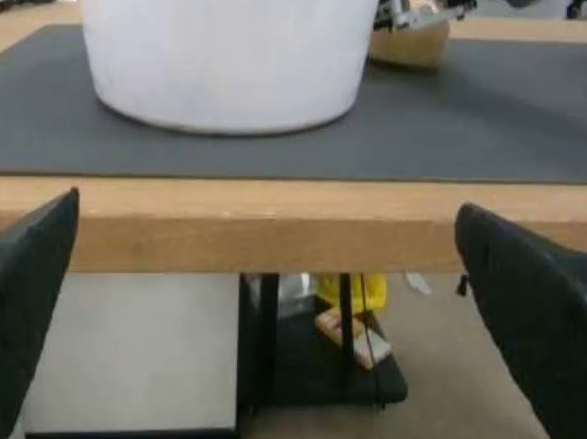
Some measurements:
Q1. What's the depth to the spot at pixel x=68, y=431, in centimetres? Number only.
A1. 107.2

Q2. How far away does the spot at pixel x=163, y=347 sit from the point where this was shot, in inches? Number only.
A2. 41.0

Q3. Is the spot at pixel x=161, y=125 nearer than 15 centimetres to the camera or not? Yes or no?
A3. no

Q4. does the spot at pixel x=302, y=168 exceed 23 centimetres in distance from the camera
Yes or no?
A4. yes

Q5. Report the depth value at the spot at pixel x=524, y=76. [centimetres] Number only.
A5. 52.0

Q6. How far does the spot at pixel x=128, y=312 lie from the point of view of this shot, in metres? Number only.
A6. 1.005

